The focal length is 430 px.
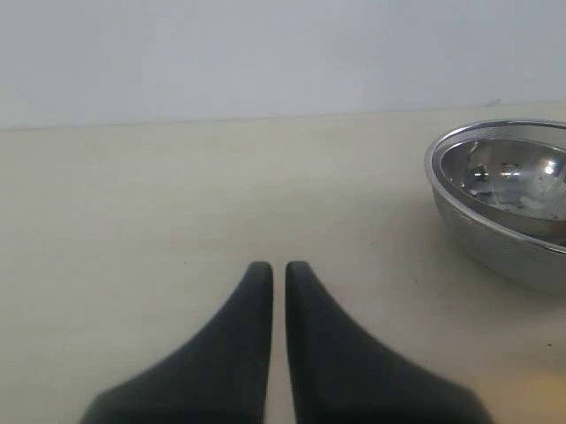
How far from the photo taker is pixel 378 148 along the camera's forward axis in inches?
22.52

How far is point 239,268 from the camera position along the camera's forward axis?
1.244 feet

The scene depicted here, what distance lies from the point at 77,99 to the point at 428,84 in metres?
0.519

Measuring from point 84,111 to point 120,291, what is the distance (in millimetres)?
385

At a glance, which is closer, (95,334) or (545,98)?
(95,334)

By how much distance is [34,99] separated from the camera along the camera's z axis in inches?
24.94

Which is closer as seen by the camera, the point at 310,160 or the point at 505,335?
the point at 505,335

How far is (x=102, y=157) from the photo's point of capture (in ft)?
1.875

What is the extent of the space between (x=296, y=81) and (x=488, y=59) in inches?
11.13

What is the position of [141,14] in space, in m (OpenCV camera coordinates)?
(-0.185, -0.234, 0.578)

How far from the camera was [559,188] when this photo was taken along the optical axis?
16.35 inches

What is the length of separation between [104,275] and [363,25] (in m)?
0.461

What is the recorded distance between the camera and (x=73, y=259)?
396 millimetres

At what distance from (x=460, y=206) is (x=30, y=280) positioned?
1.178 feet

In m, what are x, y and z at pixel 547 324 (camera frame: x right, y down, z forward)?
(0.193, 0.096, 0.319)

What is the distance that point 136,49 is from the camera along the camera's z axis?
1.979ft

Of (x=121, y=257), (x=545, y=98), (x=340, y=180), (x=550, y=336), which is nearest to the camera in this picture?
(x=550, y=336)

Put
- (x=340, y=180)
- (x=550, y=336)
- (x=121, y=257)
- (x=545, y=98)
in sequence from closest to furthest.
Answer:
(x=550, y=336), (x=121, y=257), (x=340, y=180), (x=545, y=98)

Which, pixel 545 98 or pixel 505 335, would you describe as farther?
pixel 545 98

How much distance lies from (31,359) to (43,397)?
37 mm

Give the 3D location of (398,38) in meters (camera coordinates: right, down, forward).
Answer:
(0.164, -0.217, 0.617)

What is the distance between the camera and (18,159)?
22.59 inches

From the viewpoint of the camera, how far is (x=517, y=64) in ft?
2.135
